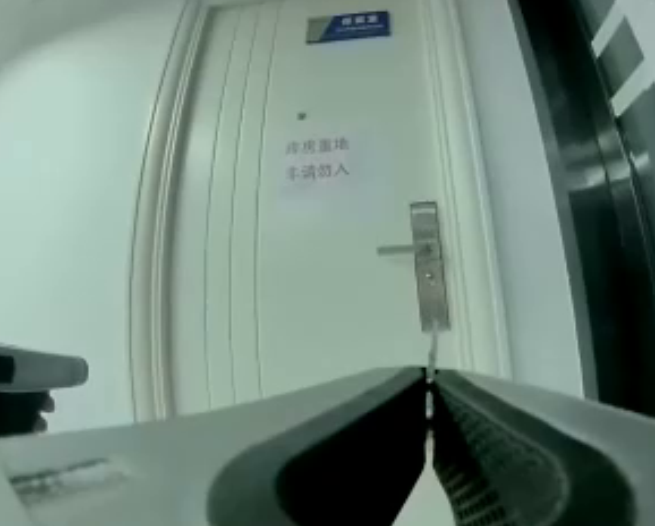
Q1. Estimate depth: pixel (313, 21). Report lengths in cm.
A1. 104.5 cm

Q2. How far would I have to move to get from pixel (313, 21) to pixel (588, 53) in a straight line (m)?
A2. 0.919 m

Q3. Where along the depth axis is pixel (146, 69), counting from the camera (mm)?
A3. 1175 mm

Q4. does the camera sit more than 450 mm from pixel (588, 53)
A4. yes

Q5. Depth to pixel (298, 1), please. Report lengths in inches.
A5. 42.4 in

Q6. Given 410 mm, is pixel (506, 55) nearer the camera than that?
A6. no

